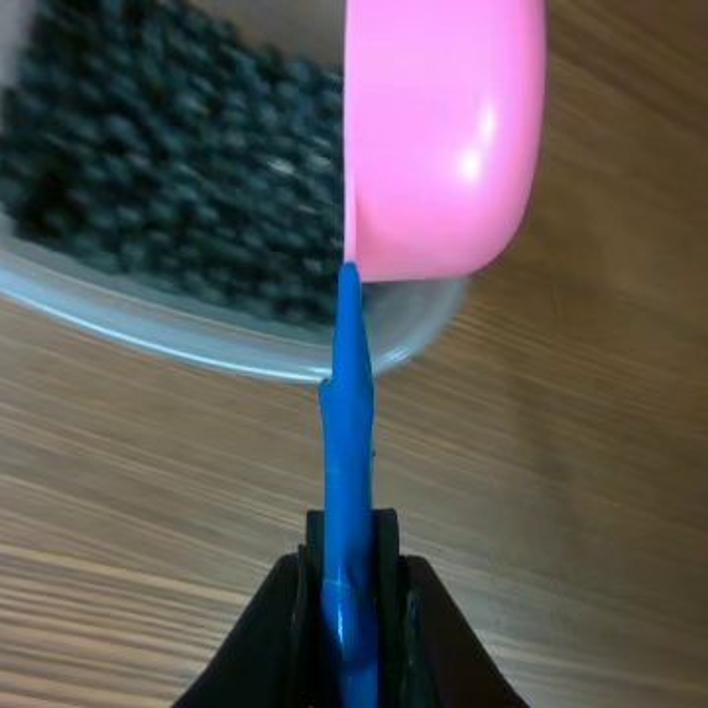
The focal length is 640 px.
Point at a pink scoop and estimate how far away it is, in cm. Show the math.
Pixel: (443, 56)
Opposite edges: (345, 140), (537, 140)
Apparent span = 537 - 345 = 192 px
Real span ≈ 3.5 cm
Distance = focal length * real span / apparent span = 640 * 3.5 / 192 = 11.7 cm
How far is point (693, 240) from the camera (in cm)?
29.8
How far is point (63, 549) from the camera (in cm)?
24.7
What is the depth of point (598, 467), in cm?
29.9
